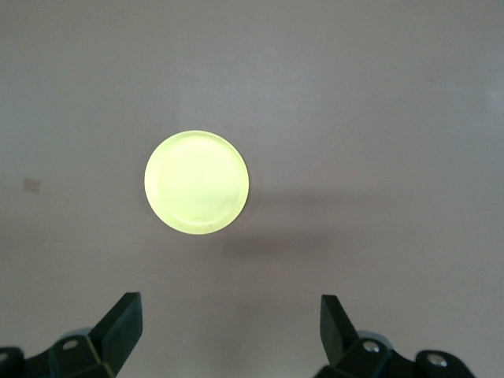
Can I get the width of the yellow plate? Give it in centimeters. Digits only. -> 19
Can you tell how far the yellow plate is from the camera? Give it in centimeters. Digits only. -> 56
